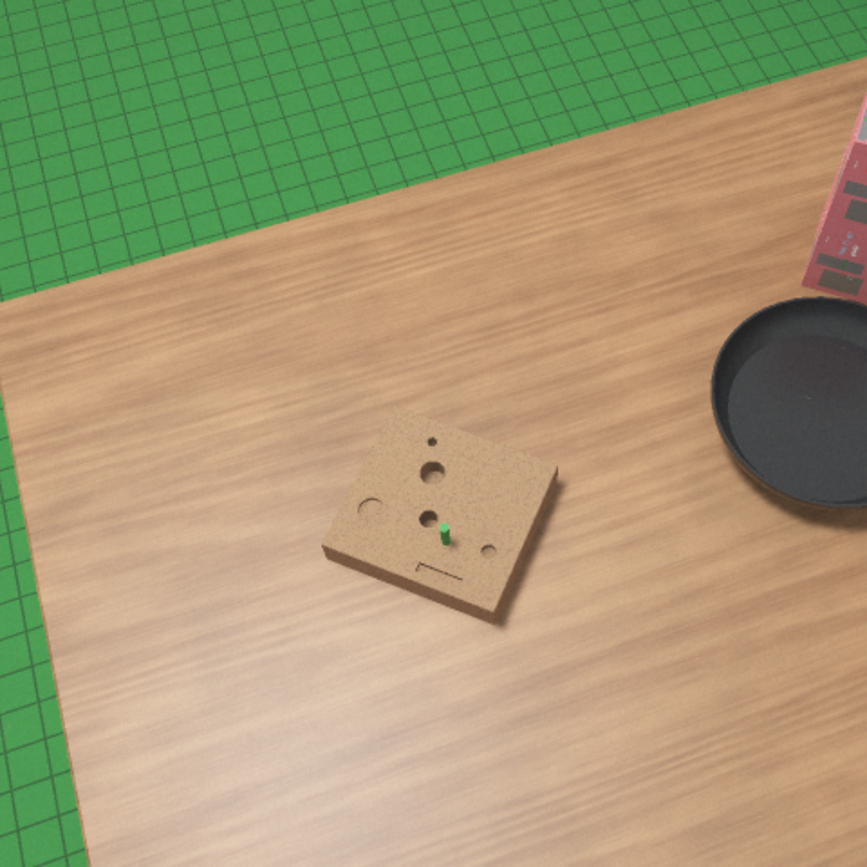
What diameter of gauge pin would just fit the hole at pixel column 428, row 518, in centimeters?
1
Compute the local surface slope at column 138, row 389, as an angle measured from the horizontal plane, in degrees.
0
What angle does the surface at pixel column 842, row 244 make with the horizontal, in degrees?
90
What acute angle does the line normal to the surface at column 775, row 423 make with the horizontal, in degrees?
90
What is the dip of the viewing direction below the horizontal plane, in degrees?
62
